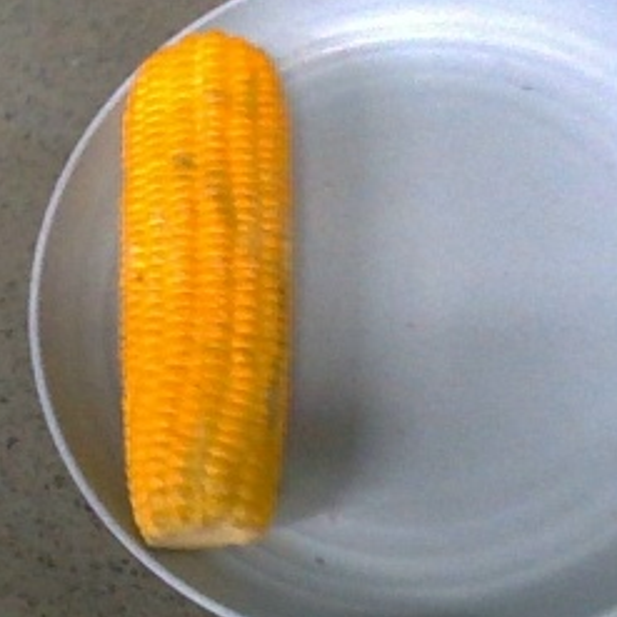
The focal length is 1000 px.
1. If the robot grabbed at the view's centre and missed the plate at (568, 246), on which side of the plate at (568, 246) did that attempt land, right or left?
left
2. Does the part of the plate at (568, 246) lie within pixel columns width / 2 to width?
yes
